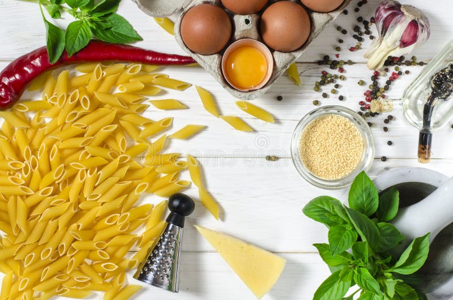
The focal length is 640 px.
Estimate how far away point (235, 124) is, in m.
0.647
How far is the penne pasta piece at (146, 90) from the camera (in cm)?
64.6
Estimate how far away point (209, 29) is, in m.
0.581
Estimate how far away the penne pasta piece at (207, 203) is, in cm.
64.9
